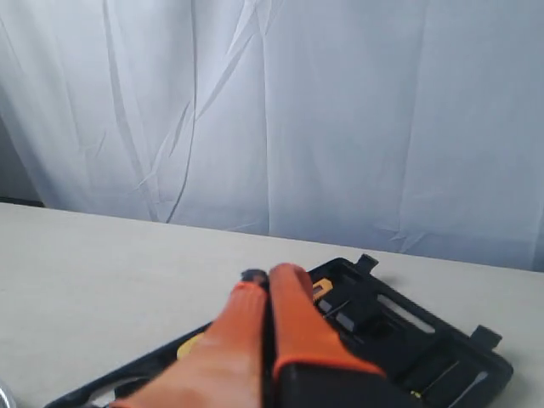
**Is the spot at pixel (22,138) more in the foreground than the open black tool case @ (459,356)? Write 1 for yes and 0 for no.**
0

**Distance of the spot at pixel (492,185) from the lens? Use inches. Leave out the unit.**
26.1

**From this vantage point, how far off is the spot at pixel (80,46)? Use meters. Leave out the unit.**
0.772

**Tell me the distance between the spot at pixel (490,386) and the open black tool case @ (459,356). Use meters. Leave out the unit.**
0.047

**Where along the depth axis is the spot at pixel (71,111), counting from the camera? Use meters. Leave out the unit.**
0.847

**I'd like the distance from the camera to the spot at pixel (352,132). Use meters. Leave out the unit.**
0.696

